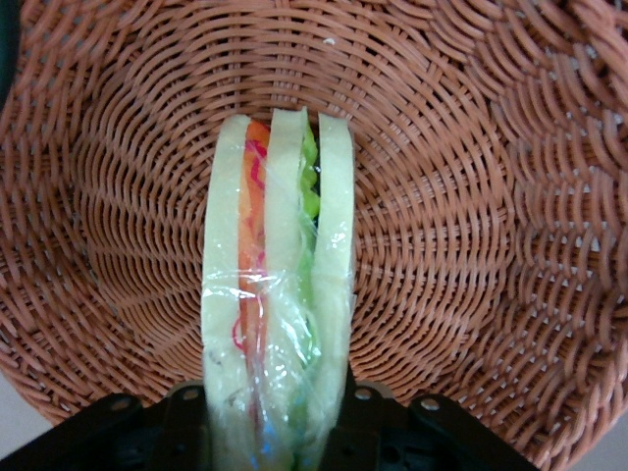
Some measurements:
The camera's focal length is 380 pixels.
how far away is the point at (339, 267) from the camera in this shot
119 millimeters.
which is nearer, the sandwich at (280, 294) or the reddish-brown wicker basket at (470, 244)
The sandwich.
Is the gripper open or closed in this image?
The gripper appears to be partly open, with its fingers on either side of the wrapped item.
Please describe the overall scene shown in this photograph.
The view looks down into a round, reddish-brown wicker basket. A sandwich in clear plastic wrapping, with orange and green fillings between pale slices of bread, is positioned between the black fingers of a gripper. Small areas of a pale surface are visible beyond the basket at the lower corners.
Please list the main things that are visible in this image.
A wrapped sandwich, a wicker basket and black gripper fingers.
